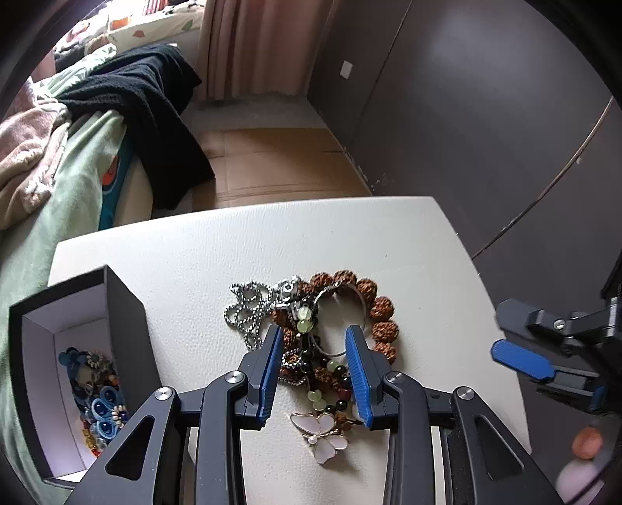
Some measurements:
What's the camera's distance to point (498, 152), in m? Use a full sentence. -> From the viewpoint of this photo, point (498, 152) is 0.394m away.
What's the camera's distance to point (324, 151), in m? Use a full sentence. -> From the viewpoint of this photo, point (324, 151) is 1.005m away.
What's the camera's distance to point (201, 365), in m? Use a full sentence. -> From the viewpoint of this photo, point (201, 365) is 0.133m away.
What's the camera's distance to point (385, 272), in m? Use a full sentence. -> From the viewpoint of this photo, point (385, 272) is 0.198m away.
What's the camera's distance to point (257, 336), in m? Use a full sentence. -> From the viewpoint of this photo, point (257, 336) is 0.151m away.
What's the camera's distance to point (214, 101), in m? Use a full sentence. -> From the viewpoint of this photo, point (214, 101) is 1.069m away.
